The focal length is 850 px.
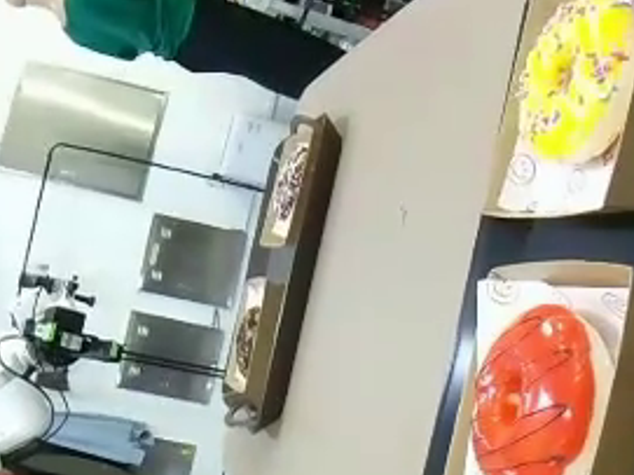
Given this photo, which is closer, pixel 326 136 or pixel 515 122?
pixel 515 122

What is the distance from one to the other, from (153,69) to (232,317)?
4.651 feet

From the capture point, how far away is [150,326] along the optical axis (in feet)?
14.536

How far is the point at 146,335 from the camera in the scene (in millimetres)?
4423

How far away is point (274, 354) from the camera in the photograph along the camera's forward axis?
95.6 cm

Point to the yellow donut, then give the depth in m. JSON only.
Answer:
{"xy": [581, 78], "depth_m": 0.404}

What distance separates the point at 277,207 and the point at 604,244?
67.1cm

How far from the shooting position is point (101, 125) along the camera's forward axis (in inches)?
174.42

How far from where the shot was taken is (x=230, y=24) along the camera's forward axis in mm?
2993

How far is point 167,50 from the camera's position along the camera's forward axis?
292.7 cm

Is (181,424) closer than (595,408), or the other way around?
(595,408)

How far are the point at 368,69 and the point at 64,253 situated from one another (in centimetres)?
367.5

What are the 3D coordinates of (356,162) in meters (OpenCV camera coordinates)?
(0.042, -0.080, 0.897)

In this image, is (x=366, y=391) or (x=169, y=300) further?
(x=169, y=300)

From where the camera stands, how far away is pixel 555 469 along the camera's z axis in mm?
346

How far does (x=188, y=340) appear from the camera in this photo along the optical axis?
447.0 centimetres

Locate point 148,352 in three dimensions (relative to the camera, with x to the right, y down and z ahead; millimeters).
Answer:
(-895, 594, 4414)

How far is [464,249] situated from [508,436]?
0.710 feet

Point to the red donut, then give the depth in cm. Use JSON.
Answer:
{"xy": [534, 398], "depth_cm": 36.7}
